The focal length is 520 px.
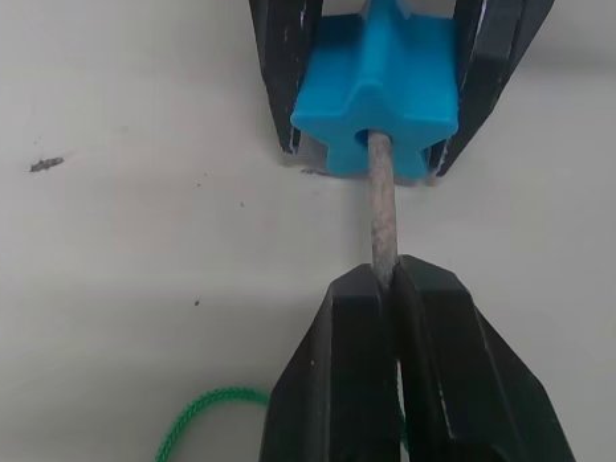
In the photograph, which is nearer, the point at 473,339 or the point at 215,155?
the point at 473,339

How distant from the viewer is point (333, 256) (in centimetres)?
11.7

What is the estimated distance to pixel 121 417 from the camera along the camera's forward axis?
0.107m

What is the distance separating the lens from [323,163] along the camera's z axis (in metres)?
0.124

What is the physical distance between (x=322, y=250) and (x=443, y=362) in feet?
0.187

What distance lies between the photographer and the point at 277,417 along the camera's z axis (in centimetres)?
6.5

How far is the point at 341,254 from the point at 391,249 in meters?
0.024

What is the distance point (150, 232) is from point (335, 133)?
0.159ft

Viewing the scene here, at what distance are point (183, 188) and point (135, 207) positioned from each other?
12 mm

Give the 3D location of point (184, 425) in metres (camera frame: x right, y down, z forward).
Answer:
(-0.025, 0.039, 0.107)

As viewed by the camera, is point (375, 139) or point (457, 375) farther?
point (375, 139)

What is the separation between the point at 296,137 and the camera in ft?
0.375

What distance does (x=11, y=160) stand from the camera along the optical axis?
0.131 metres

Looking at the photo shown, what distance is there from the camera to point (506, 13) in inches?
3.73

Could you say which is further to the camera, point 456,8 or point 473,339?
point 456,8

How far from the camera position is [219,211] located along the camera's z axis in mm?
122

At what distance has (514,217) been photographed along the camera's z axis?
119mm

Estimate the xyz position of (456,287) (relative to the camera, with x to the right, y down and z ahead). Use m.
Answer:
(0.022, 0.008, 0.075)

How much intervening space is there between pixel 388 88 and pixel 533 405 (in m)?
0.061

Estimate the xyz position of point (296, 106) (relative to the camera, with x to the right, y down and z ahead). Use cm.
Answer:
(-0.2, -2.5, 10.4)

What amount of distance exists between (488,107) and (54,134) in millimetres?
103
